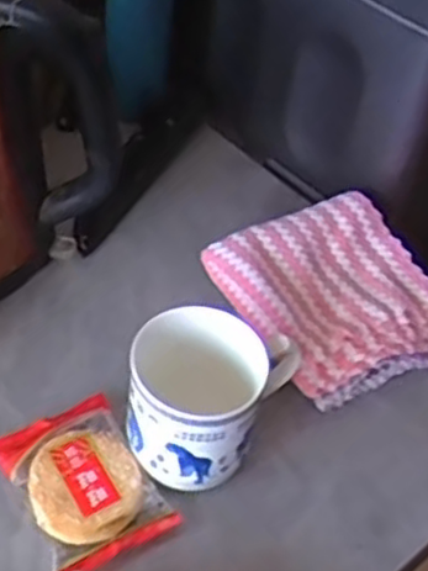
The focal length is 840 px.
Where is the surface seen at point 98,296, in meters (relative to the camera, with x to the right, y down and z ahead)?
(-0.096, 0.009, 0.682)

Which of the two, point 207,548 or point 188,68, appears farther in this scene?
point 188,68

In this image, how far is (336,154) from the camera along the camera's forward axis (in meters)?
0.745

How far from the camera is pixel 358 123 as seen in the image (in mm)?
712

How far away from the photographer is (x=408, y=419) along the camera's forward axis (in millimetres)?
641

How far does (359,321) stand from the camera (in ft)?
2.152

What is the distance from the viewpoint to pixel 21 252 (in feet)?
2.095

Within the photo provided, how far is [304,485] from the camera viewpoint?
0.593 m

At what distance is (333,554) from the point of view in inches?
22.35

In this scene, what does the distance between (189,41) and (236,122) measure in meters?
0.089

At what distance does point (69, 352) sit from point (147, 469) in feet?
0.415

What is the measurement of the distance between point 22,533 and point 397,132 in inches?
16.66

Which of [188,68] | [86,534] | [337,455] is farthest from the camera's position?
[188,68]

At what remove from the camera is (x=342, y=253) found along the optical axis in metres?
0.700

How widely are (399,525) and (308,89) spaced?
1.181 ft

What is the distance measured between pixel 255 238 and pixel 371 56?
169 millimetres

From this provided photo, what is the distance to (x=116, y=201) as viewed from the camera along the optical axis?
742mm

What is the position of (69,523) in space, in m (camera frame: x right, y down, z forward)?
(-0.093, 0.152, 0.539)

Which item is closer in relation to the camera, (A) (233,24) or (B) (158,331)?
(B) (158,331)

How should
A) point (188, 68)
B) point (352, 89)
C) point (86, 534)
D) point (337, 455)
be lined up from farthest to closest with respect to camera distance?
point (188, 68) → point (352, 89) → point (337, 455) → point (86, 534)

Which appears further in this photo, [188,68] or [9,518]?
[188,68]

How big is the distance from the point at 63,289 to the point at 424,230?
0.810 m

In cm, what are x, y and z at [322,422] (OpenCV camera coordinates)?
(7.7, 9.9, 62.4)
